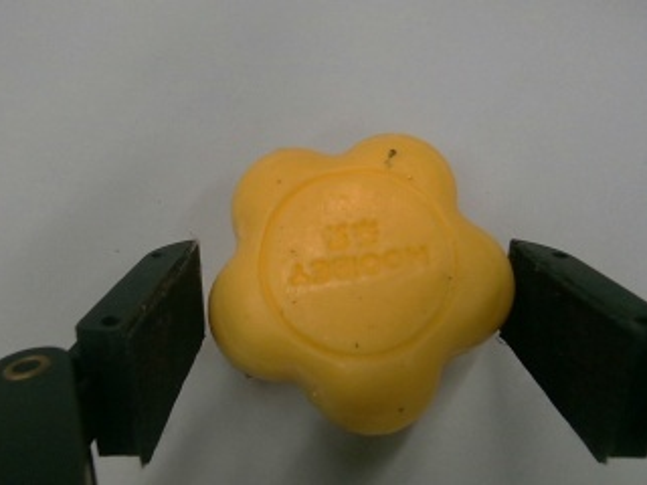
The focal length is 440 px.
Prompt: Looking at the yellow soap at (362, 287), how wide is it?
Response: 57 mm.

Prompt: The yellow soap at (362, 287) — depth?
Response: 84 mm.

